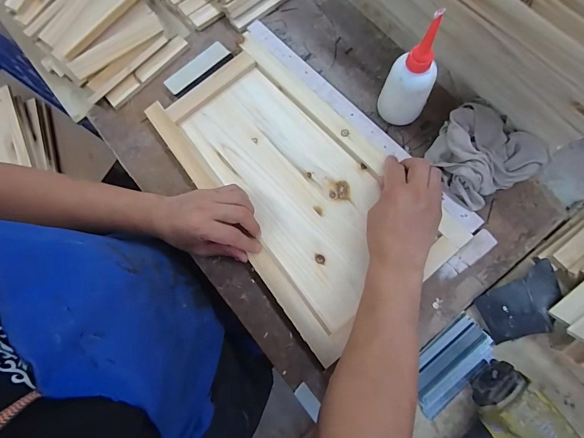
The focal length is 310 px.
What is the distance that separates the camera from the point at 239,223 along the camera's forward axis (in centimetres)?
39.4

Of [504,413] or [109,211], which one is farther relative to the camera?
[109,211]

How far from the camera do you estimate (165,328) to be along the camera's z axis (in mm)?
361

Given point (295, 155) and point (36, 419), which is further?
point (295, 155)

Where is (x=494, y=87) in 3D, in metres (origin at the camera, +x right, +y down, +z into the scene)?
(0.278, -0.180, 0.425)

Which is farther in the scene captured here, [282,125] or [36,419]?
[282,125]

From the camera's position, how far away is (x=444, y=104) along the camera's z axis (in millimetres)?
467

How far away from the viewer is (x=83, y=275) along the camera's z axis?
279 millimetres

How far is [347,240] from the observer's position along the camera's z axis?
426 millimetres

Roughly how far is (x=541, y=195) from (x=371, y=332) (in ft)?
1.078

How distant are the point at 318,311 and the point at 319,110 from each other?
0.287 meters

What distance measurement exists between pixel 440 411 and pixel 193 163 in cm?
47.3

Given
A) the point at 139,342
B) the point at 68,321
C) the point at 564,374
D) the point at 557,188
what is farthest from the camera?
the point at 557,188

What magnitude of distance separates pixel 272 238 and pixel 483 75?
0.367m

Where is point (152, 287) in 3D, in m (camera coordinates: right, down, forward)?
(-0.163, 0.080, 0.364)

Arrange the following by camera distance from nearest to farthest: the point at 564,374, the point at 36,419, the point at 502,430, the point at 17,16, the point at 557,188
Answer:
the point at 36,419, the point at 502,430, the point at 564,374, the point at 557,188, the point at 17,16

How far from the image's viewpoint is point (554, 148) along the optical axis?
0.418 metres

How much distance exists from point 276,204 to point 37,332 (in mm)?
294

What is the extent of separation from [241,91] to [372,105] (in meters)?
0.203

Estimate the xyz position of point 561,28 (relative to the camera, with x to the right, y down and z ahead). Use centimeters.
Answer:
(27.1, -19.1, 31.2)

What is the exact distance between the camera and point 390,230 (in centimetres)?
35.5

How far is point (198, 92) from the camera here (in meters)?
0.482

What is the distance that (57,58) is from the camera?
495mm
